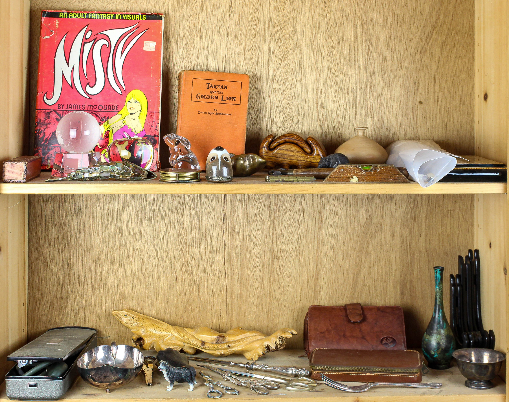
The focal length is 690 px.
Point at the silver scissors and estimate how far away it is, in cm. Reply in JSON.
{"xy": [279, 380], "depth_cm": 124.5}
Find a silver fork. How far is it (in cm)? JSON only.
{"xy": [374, 384], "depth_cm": 122.5}
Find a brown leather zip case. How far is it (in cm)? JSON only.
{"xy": [366, 365], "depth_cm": 124.1}
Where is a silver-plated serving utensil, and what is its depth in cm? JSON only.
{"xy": [257, 367], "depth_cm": 128.9}
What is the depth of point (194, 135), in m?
1.299
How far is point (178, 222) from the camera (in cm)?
137.1
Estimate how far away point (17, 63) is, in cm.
125.8
